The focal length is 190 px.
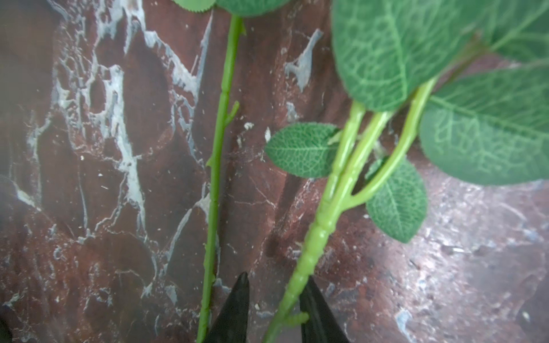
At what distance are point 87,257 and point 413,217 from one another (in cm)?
24.7

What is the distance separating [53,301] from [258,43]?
307 millimetres

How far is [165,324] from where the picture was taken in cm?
14.4

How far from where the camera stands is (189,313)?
13.5 centimetres

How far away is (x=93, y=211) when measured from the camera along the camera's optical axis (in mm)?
162

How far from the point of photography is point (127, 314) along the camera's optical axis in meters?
0.159

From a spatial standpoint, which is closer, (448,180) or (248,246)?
(448,180)

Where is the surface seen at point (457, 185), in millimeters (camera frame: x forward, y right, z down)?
(78, 75, 6)

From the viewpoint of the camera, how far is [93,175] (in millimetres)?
158

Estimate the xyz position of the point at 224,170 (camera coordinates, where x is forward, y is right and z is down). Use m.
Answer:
(0.115, -0.030, 0.000)

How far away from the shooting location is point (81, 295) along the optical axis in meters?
0.180

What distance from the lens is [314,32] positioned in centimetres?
9.1

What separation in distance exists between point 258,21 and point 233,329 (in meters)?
0.127

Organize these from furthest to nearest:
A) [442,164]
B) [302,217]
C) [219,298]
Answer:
[219,298] → [302,217] → [442,164]

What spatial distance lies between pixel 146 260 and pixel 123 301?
0.049 m

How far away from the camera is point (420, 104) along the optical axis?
62mm

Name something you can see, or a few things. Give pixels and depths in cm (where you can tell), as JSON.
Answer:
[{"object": "thick green stem", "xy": [314, 237]}, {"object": "thinner stem", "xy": [216, 166], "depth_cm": 11.3}]

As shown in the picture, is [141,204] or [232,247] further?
[141,204]
